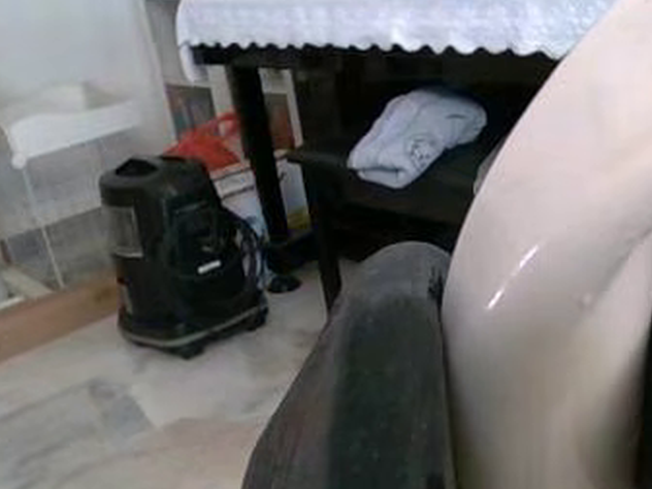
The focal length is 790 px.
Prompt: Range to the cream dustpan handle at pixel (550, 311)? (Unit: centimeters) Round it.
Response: 6 centimeters

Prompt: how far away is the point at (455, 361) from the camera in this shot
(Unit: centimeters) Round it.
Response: 7 centimeters

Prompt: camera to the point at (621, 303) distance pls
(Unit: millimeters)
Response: 61 millimeters

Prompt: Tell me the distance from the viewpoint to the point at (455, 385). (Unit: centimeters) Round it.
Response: 7 centimeters

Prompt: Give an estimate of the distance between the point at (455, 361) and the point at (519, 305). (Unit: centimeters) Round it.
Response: 1 centimeter

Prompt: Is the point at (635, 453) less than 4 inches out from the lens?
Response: Yes

